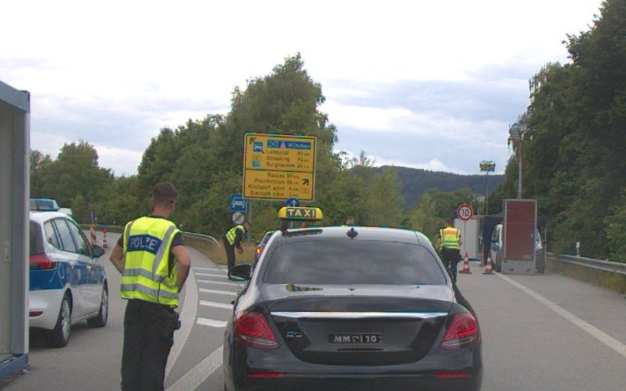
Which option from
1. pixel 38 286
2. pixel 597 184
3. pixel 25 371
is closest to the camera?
pixel 25 371

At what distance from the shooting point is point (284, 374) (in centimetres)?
700

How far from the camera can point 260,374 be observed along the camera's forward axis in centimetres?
701

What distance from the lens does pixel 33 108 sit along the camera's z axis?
12.0 meters

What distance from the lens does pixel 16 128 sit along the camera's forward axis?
1197cm

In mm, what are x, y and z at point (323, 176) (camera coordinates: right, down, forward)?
(580, -1011, 62067)

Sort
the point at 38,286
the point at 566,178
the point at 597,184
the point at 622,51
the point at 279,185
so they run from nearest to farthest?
the point at 38,286
the point at 622,51
the point at 597,184
the point at 279,185
the point at 566,178

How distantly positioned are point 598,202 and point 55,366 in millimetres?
34043

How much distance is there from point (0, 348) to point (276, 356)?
589cm

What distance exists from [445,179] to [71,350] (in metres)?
29.2

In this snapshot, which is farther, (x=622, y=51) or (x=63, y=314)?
(x=622, y=51)

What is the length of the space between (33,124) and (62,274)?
2298 millimetres

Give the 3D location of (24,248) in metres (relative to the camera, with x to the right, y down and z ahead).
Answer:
(-2.98, 0.53, 11.79)

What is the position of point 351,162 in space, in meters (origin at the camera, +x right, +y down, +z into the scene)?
(2.23, -1.83, 64.19)

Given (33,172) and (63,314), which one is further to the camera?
(63,314)

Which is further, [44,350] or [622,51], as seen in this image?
[622,51]

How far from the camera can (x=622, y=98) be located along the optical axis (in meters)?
40.6

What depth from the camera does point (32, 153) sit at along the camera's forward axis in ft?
39.8

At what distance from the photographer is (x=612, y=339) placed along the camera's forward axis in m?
15.2

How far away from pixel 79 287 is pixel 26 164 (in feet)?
10.6

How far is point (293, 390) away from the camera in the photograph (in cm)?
696

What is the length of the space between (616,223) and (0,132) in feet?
91.4

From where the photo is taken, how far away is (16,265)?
1193 centimetres
